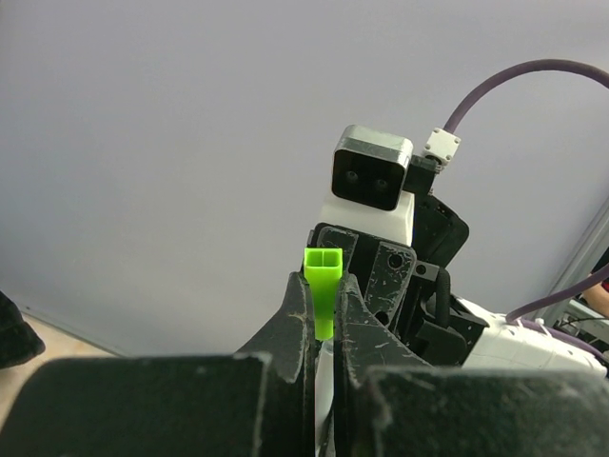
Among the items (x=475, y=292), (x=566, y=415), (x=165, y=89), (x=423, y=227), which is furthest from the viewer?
(x=475, y=292)

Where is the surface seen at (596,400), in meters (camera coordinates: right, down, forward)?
(0.023, 0.014, 0.031)

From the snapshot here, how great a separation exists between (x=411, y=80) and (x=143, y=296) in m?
0.585

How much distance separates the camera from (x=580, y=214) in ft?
2.222

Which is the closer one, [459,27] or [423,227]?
[423,227]

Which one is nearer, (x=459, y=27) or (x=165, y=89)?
(x=459, y=27)

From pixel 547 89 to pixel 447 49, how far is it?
17.4cm

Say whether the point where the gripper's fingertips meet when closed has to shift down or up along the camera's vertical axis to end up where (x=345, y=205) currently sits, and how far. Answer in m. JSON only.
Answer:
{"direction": "up", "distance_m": 0.034}

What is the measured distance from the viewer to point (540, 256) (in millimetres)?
698

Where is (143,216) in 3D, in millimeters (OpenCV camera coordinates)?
(-272, -20, 708)

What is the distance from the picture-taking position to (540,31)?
0.609 m

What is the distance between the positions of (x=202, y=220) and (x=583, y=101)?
25.76 inches

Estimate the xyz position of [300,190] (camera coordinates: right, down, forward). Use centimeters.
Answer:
(-0.6, -6.2, 68.8)

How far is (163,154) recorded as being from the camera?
68.3 cm

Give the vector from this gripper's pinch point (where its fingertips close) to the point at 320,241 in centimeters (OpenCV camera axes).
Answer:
(0.1, -1.2, 8.7)

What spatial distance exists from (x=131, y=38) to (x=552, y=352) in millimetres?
698

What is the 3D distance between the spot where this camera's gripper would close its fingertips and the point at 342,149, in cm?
10.1

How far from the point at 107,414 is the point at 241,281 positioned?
0.709m

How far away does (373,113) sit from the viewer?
652 mm

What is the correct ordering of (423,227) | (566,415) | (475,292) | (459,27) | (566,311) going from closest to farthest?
(566,415)
(423,227)
(459,27)
(475,292)
(566,311)

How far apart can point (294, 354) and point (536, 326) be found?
1.350ft

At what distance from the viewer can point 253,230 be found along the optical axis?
708 mm

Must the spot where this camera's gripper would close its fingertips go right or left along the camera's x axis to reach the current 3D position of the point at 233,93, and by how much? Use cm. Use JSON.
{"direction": "left", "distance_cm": 11.9}

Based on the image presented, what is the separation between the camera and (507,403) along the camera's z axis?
0.113 ft

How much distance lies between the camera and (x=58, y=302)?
0.750m

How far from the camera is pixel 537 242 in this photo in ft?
2.270

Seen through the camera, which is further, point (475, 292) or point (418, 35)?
point (475, 292)
